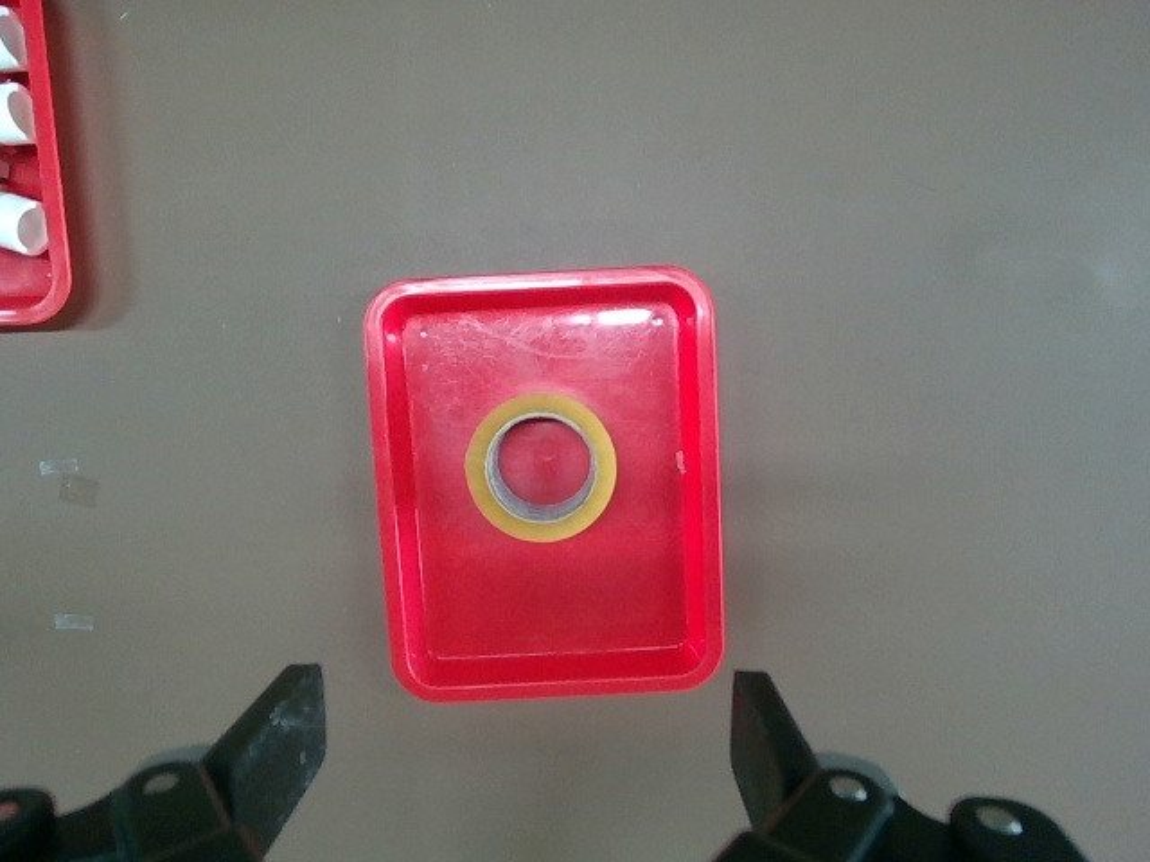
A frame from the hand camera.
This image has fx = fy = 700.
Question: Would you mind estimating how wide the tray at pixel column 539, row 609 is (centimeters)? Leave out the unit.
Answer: 26.7

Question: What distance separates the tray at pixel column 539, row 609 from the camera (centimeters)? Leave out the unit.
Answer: 57.5

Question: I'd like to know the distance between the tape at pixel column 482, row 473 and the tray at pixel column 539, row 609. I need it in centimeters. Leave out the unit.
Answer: 13.4

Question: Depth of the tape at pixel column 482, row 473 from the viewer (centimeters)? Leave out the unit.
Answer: 52.1

